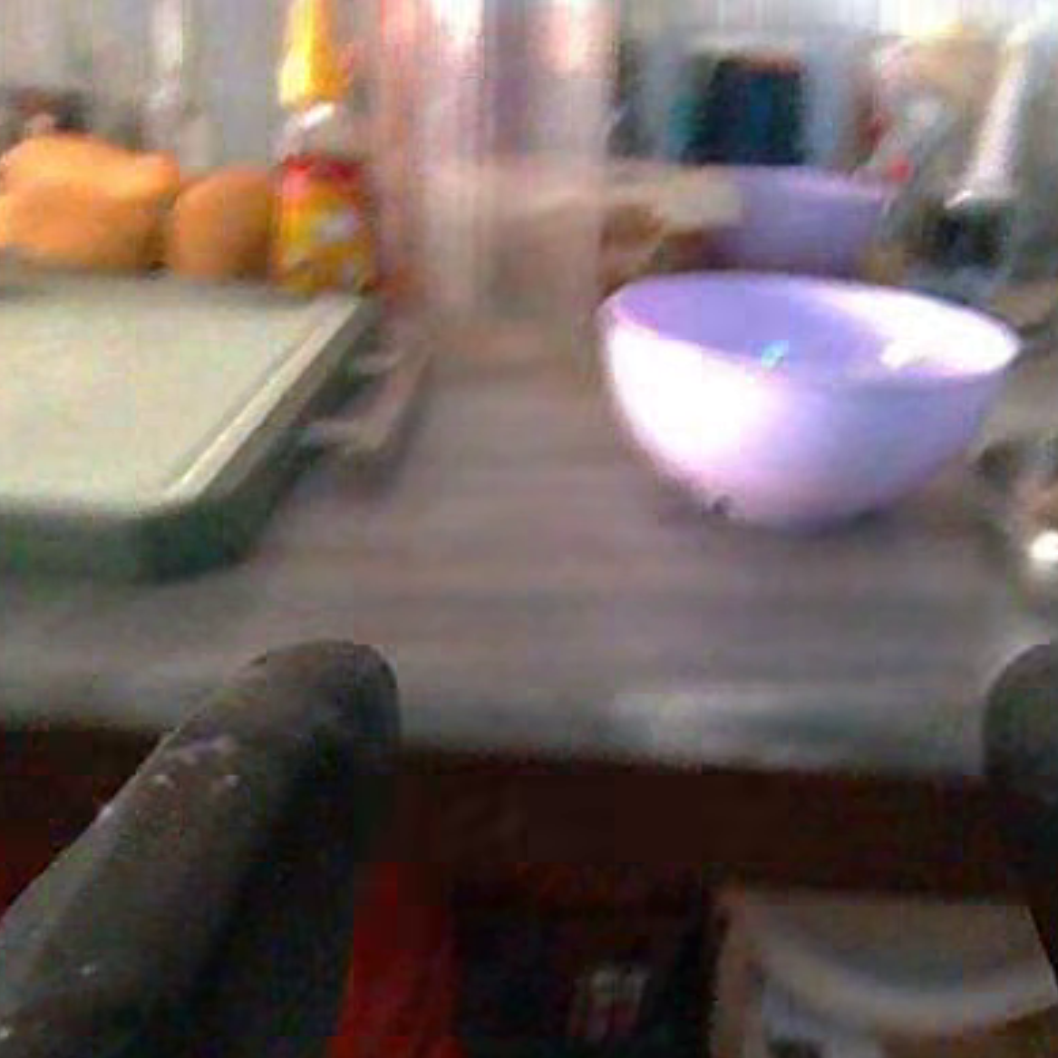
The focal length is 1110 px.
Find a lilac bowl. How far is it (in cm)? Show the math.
Pixel: (798, 401)
Edges: (616, 401), (991, 401)
Span in the image = 991 − 616 = 375 px
True span ≈ 11.7 cm
Depth = focal length × true span ÷ span in the image = 1110 × 11.7 ÷ 375 = 34.6 cm
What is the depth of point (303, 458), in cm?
39.0
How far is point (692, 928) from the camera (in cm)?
89.5
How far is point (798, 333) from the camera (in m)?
0.43
